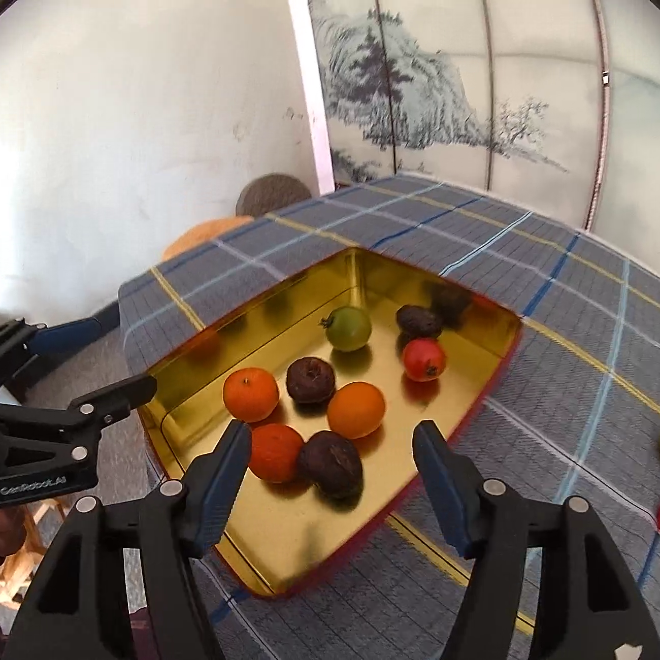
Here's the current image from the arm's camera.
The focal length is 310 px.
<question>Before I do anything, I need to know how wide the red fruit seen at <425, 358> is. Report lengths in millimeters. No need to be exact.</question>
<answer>30 millimetres</answer>
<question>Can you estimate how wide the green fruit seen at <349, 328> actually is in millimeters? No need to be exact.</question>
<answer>36 millimetres</answer>
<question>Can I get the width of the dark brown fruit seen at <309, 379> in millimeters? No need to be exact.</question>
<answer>34 millimetres</answer>
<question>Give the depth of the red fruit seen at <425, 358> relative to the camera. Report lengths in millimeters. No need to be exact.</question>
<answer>206 millimetres</answer>
